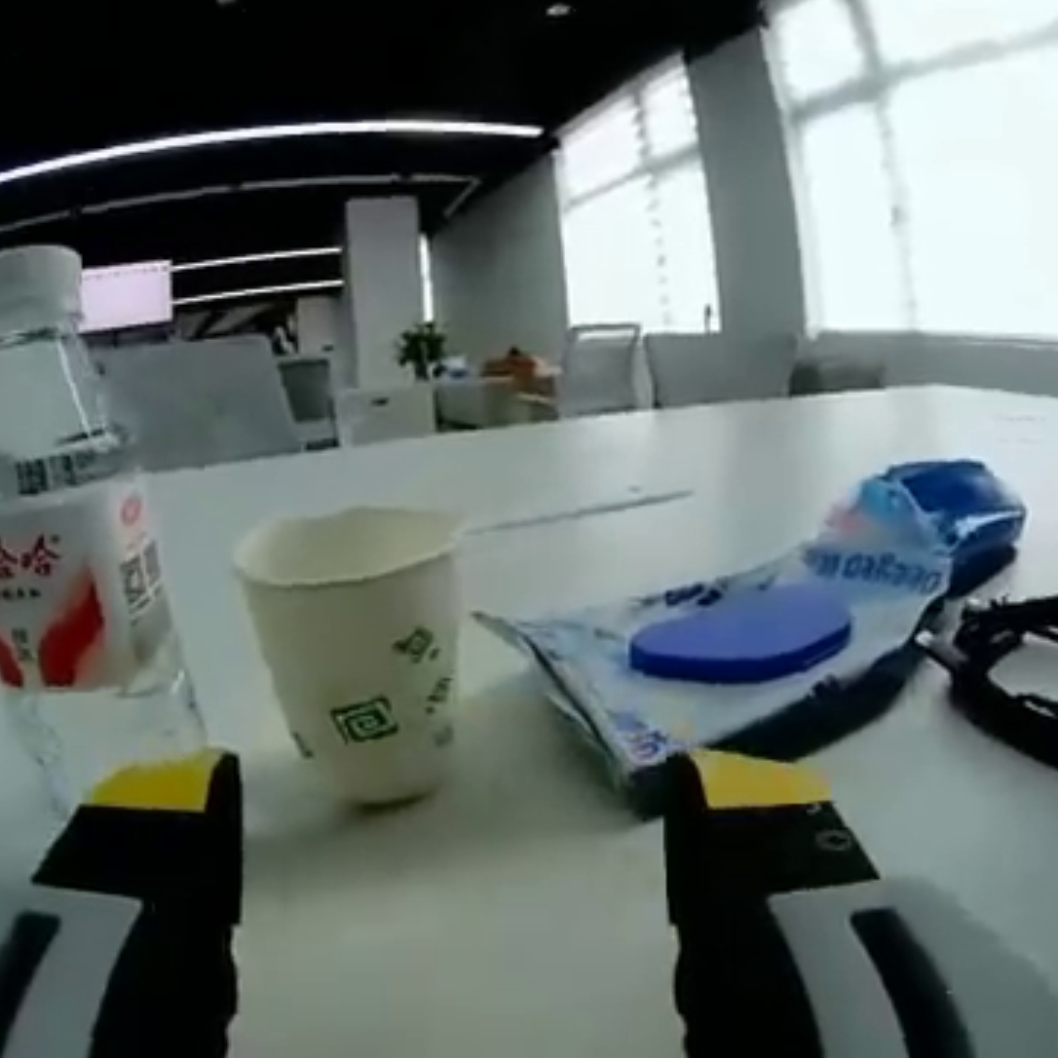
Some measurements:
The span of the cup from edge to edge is 0.05 metres.
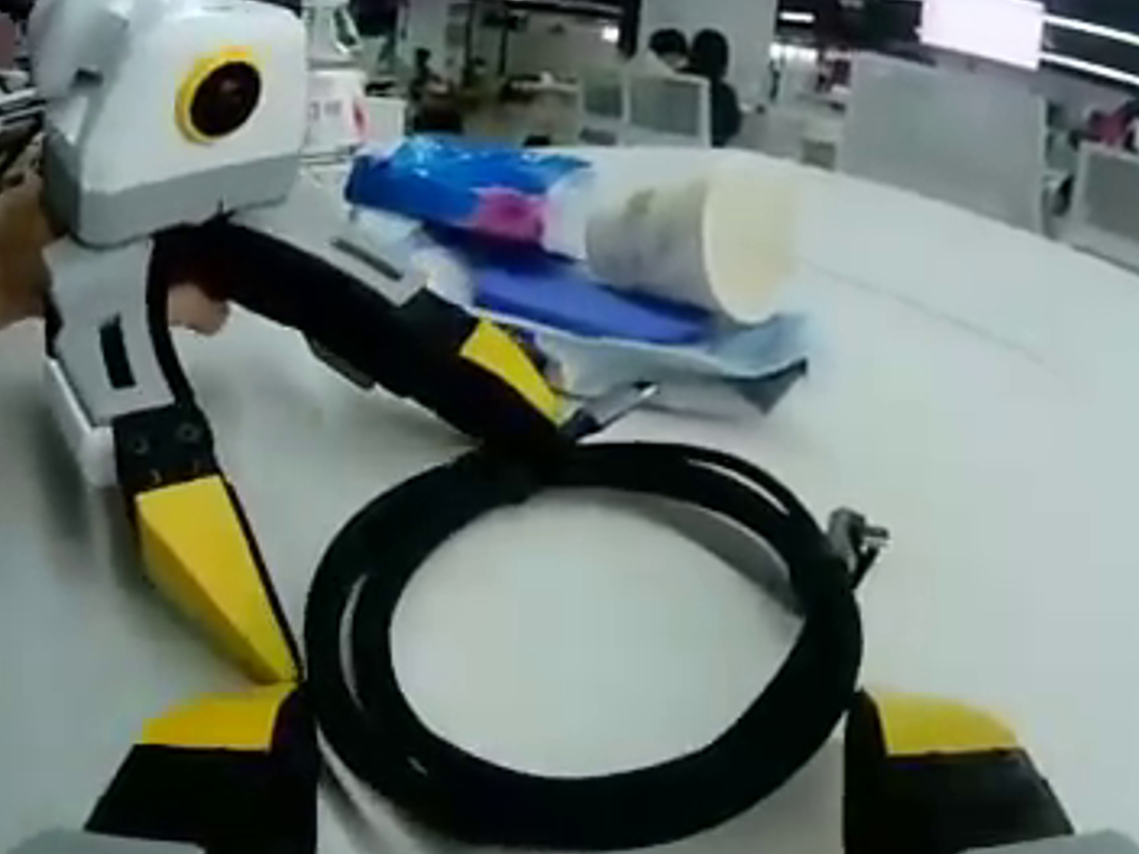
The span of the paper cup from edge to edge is 0.06 metres.
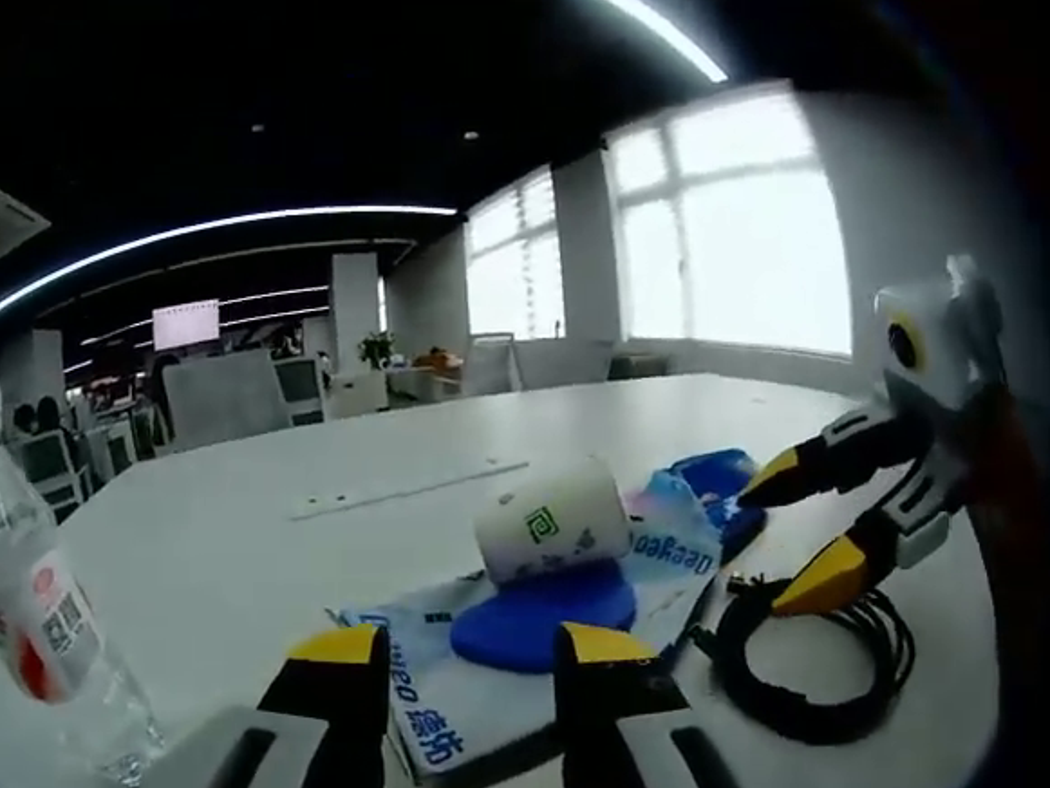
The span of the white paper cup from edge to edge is 0.05 metres.
